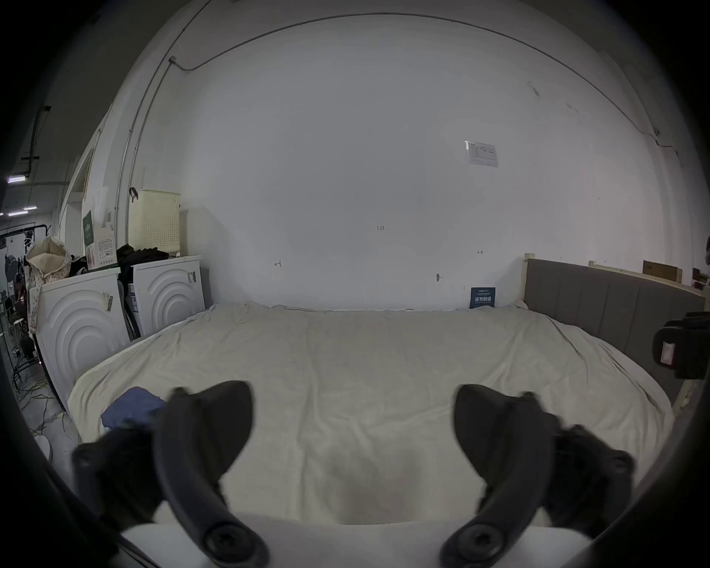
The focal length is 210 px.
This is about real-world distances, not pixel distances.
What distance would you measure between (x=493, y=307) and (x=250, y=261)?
61.04 inches

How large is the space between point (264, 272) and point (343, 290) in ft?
1.754

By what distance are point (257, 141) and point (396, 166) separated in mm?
955

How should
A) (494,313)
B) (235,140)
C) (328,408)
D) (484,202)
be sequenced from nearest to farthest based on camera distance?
(328,408) < (494,313) < (484,202) < (235,140)

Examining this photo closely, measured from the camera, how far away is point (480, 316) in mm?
940

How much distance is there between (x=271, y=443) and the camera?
29.6cm

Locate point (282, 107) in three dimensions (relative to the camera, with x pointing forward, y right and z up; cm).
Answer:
(106.2, -50.4, 123.8)

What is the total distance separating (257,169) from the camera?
1.170 meters

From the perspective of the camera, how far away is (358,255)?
1197 millimetres

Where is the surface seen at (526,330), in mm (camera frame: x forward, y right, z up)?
(686, 720, -189)

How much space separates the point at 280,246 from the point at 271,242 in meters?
0.064

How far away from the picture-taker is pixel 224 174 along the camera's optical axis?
1203 millimetres

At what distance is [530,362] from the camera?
0.472 meters

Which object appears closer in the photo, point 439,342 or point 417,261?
point 439,342

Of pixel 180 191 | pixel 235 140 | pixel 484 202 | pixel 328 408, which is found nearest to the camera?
pixel 328 408

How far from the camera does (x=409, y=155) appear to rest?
1056mm

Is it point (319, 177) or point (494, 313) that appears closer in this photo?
point (494, 313)

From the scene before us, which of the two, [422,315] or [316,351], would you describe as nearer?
[316,351]

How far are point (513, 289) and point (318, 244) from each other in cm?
126.6

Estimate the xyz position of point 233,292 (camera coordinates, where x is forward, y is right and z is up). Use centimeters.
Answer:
(134.6, -87.1, -5.1)

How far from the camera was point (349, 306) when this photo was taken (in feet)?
4.108

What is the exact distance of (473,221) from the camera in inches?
42.61

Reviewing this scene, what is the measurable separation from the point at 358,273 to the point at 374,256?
134mm
